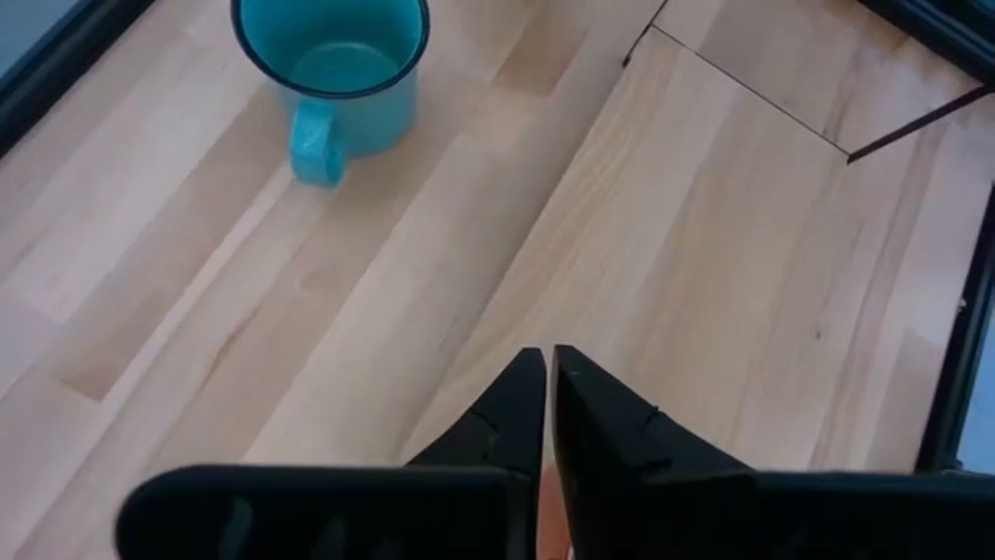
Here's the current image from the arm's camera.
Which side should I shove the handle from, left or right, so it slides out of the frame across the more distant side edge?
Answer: Left
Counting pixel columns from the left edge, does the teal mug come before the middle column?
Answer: Yes
